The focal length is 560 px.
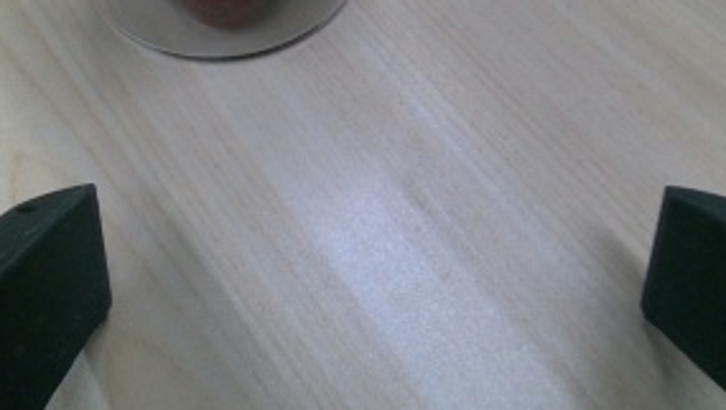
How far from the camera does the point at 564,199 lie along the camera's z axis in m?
0.108

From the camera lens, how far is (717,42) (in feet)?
0.414

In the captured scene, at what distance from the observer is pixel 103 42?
11.7 cm

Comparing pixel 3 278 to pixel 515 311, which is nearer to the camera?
pixel 3 278

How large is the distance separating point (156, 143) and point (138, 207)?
1.4cm

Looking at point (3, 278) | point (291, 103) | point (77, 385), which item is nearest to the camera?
point (3, 278)

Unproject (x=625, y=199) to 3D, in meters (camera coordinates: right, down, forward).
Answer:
(0.050, -0.001, 0.109)

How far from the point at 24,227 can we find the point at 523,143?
0.291ft

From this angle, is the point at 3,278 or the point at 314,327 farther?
the point at 314,327

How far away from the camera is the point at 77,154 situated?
10.6cm

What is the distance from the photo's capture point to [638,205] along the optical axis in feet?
0.357

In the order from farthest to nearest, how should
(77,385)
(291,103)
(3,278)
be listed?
(291,103), (77,385), (3,278)

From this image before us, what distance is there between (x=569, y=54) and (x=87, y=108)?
4.08 inches

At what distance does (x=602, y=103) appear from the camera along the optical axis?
11.8 cm

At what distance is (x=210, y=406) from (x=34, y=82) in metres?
0.077

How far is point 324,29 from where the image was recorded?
0.121 metres

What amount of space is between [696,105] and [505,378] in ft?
0.236

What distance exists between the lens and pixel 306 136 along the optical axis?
110 mm

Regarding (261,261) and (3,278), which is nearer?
(3,278)

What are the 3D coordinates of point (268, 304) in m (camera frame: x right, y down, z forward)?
(-0.017, 0.017, 0.097)

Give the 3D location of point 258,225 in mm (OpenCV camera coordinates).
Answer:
(-19, 4, 102)

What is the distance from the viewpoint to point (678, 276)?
8.1cm
